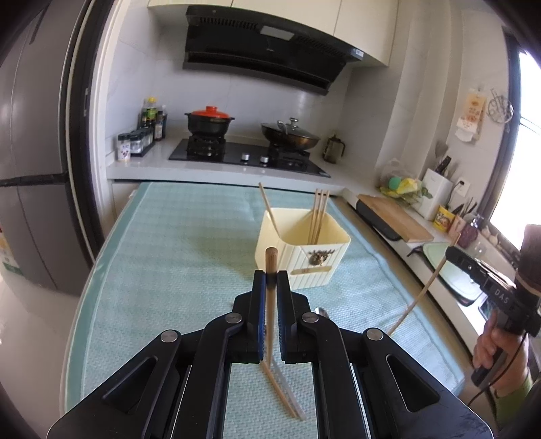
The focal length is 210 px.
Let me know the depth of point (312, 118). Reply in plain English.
In camera coordinates, point (312, 118) has a depth of 124.0 centimetres.

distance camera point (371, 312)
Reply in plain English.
The distance from the camera to point (371, 312) is 39.7 centimetres.

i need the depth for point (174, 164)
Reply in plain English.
Looking through the camera, point (174, 164) is about 71.6 centimetres away.

